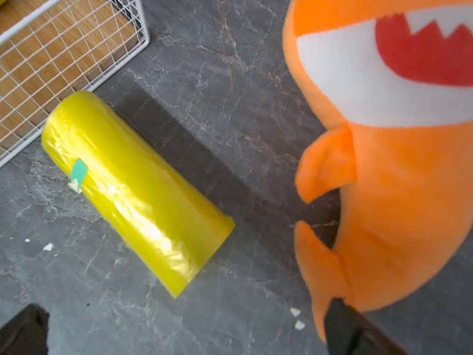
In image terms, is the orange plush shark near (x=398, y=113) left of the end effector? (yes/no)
No.
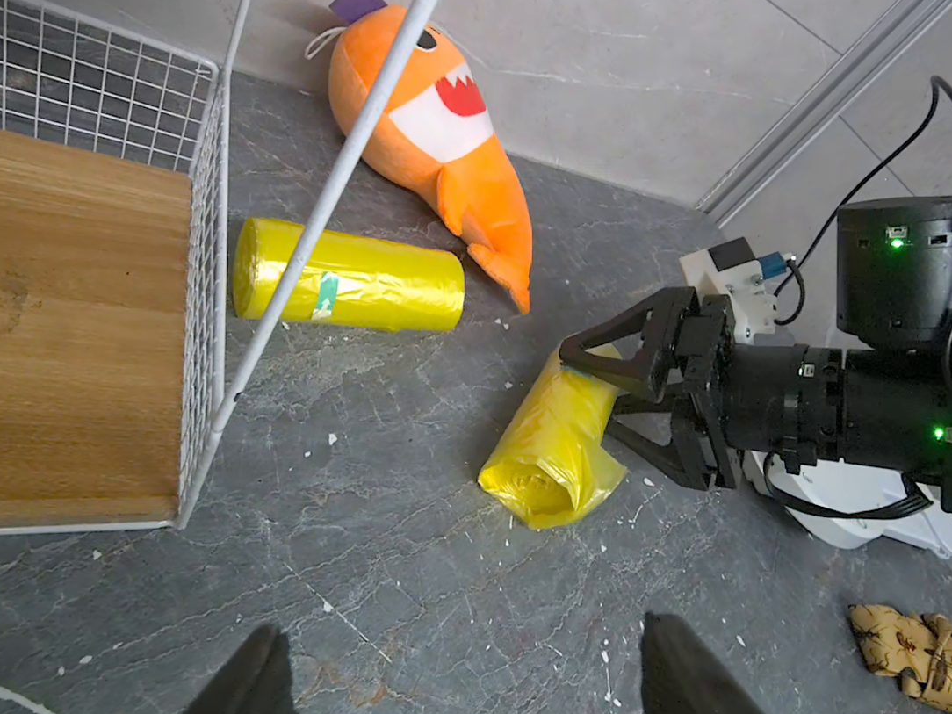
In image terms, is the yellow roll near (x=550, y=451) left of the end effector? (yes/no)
No.
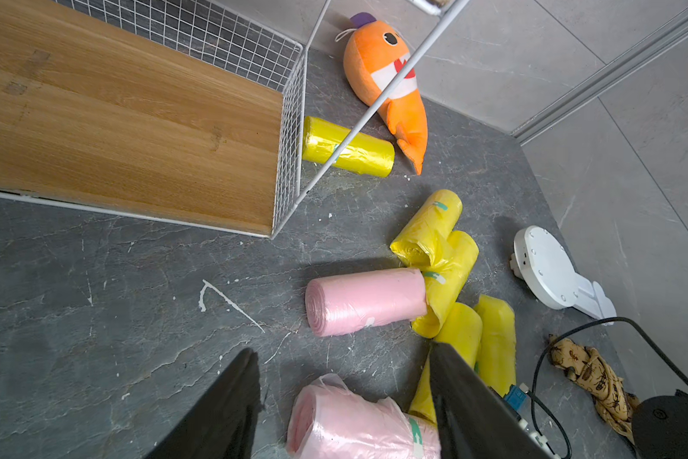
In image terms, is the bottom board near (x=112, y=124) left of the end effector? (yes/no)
Yes.
